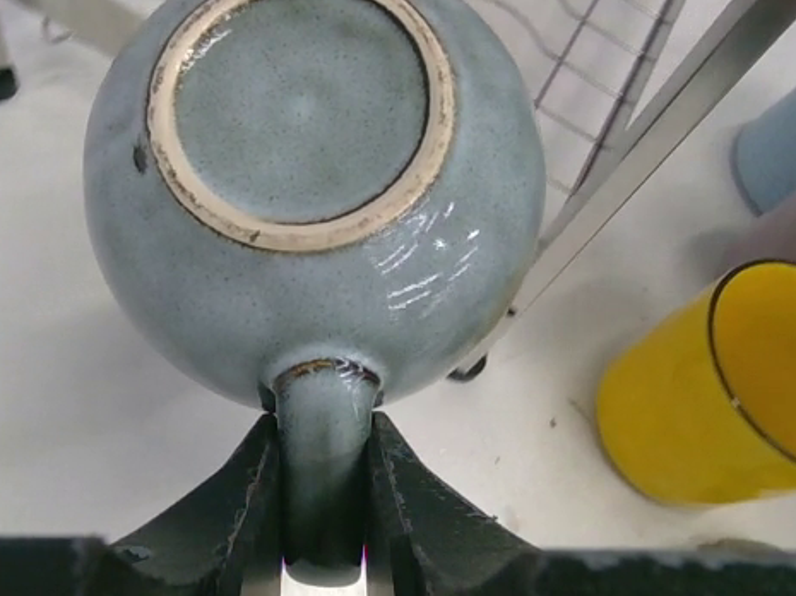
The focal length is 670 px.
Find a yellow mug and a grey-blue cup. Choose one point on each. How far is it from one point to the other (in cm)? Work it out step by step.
Yellow mug: at (716, 382), depth: about 23.6 cm
Grey-blue cup: at (314, 160), depth: about 11.5 cm
Offset in the image plane: about 14.7 cm
Depth offset = 23.6 - 11.5 = 12.1 cm
Straight-line distance = sqrt(offset in the image plane^2 + depth offset^2) = sqrt(14.7^2 + 12.1^2) = 19.0 cm
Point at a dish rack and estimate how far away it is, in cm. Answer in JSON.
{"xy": [579, 0], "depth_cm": 44.1}
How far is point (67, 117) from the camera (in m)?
0.326
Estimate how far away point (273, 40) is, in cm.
11.7
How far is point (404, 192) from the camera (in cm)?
11.4
